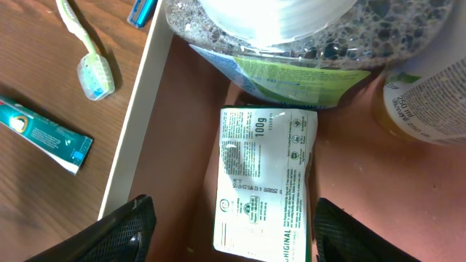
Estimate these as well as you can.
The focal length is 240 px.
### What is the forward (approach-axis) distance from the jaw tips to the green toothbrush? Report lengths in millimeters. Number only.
124

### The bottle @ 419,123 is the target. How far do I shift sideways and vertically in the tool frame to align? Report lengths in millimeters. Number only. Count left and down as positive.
-75, -35

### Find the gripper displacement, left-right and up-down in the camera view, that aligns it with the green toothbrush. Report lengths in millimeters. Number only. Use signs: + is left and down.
113, -33

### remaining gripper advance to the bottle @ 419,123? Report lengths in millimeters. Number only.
15

